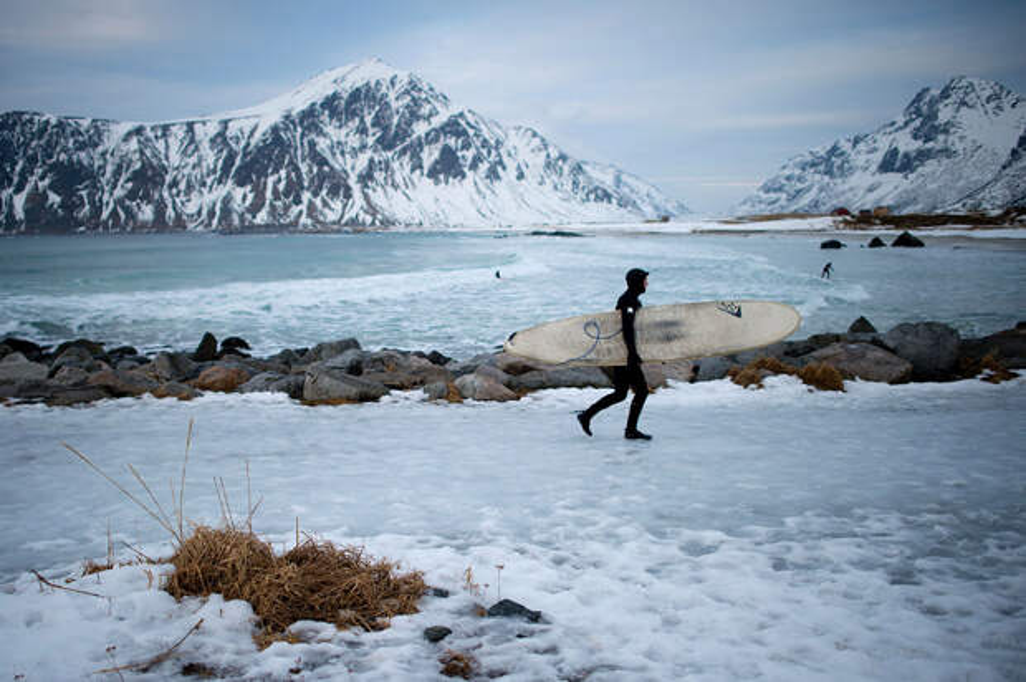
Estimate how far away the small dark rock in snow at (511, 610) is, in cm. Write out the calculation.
Edge pixels: (487, 609), (543, 616)
Physical size ≈ 35.8 cm
Size in pixels = √((543 - 487)² + (616 - 609)²) = 56 px
Focal length ≈ 550 px
Depth = focal length × physical size / size in pixels = 550 × 35.8 / 56 = 351.6 cm
